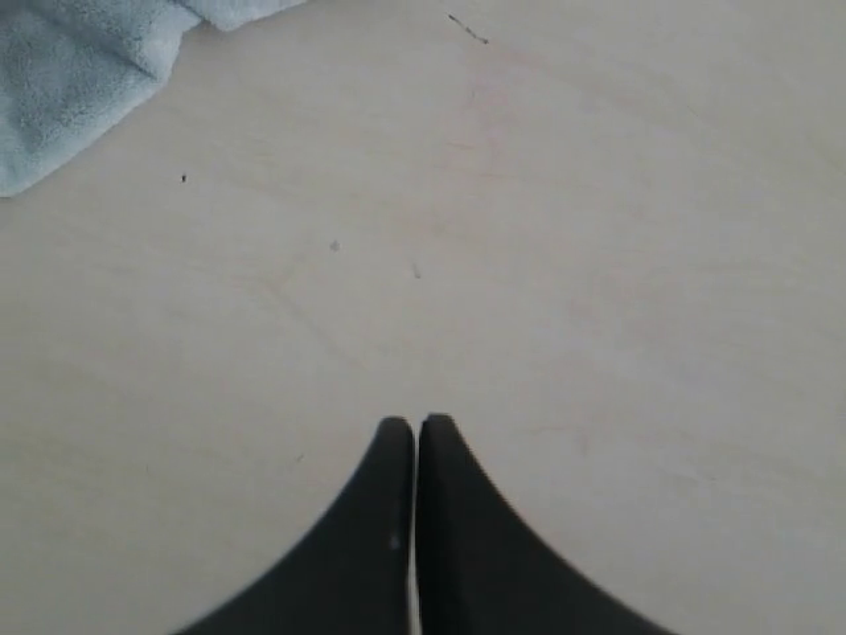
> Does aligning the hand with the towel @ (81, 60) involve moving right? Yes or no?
No
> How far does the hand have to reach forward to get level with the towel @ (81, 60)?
0.218 metres
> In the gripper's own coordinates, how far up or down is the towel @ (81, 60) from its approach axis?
0.065 metres up
